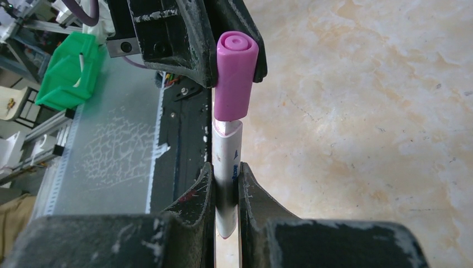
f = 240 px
Q: Could you tell me the width of the pink cap? (Unit: millimetres) Format: JSON
A: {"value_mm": 11}
Q: Range to the pink cap? (Unit: millimetres) Format: JSON
A: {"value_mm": 69}
Q: What length does the pink cap have? (Unit: millimetres) Format: JSON
A: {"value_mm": 30}
